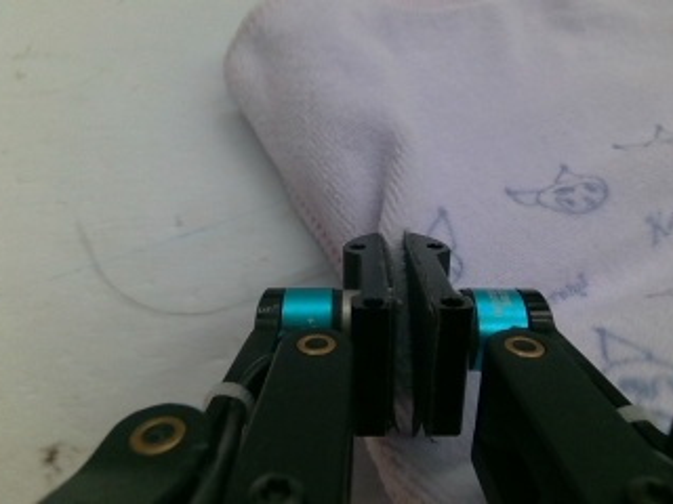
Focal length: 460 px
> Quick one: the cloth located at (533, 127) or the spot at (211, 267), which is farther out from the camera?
cloth located at (533, 127)
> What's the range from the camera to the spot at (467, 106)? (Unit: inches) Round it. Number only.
6
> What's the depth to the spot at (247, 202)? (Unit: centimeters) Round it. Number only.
13
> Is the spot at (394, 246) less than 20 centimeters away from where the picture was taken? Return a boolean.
true
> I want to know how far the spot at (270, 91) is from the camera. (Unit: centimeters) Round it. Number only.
13
